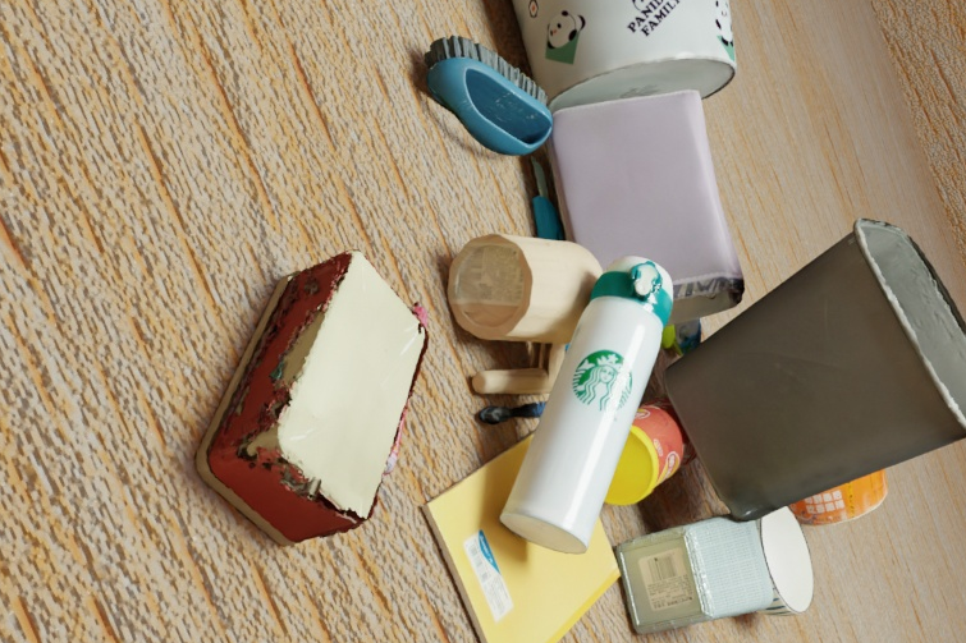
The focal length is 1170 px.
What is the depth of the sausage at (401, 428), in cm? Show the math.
Edge pixels: (421, 302), (391, 472)
Real span: about 11.6 cm
Apparent span = sqrt((421 - 391)^2 + (472 - 302)^2) = 173 px
Depth = focal length * real span / apparent span = 1170 * 11.6 / 173 = 78.5 cm
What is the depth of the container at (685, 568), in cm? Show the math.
Edge pixels: (623, 588), (764, 558)
Real span: about 12.4 cm
Apparent span = sqrt((764 - 623)^2 + (588 - 558)^2) = 144 px
Depth = focal length * real span / apparent span = 1170 * 12.4 / 144 = 100.8 cm
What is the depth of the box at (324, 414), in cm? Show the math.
Edge pixels: (377, 271), (259, 526)
Real span: about 16.4 cm
Apparent span = sqrt((377 - 259)^2 + (526 - 271)^2) = 281 px
Depth = focal length * real span / apparent span = 1170 * 16.4 / 281 = 68.3 cm
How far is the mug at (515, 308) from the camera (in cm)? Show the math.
Edge pixels: (524, 236), (524, 395)
Real span: about 12.3 cm
Apparent span = 395 - 236 = 159 px
Depth = focal length * real span / apparent span = 1170 * 12.3 / 159 = 90.5 cm
